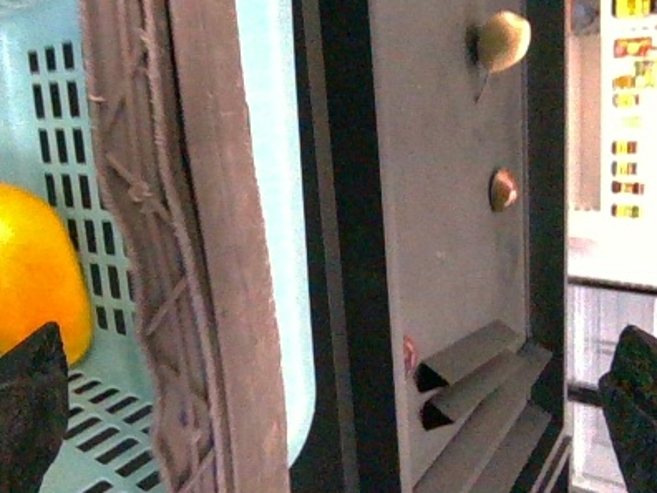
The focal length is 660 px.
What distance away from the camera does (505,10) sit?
3.772ft

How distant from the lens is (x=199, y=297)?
4.60 inches

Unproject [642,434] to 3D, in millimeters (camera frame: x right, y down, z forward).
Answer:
(43, 26, 95)

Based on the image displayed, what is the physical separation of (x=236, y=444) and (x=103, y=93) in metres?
0.070

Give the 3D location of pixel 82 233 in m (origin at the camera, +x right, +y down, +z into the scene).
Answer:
(-0.150, -0.008, 0.394)

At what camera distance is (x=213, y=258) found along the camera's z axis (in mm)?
119

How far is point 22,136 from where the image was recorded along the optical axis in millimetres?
389

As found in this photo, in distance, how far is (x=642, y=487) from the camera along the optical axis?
97mm

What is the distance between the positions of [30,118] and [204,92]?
32.0cm

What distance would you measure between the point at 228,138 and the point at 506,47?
979mm

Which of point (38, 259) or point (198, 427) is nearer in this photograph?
point (198, 427)

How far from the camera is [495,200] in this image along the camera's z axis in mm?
1154

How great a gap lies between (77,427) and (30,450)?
10.85 inches

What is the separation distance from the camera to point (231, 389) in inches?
4.91

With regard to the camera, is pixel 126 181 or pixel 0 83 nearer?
pixel 126 181

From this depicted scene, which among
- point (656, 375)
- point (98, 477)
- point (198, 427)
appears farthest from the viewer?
point (98, 477)

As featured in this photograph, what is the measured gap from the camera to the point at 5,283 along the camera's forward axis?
35.1 centimetres

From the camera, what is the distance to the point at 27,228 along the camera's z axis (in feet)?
1.170

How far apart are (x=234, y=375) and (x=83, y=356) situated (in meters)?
0.314

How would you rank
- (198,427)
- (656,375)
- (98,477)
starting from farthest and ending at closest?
1. (98,477)
2. (198,427)
3. (656,375)

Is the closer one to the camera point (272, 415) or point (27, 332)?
point (272, 415)

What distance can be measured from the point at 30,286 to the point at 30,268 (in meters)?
0.010

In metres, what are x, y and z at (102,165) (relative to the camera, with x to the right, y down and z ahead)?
(-0.038, -0.014, 0.108)
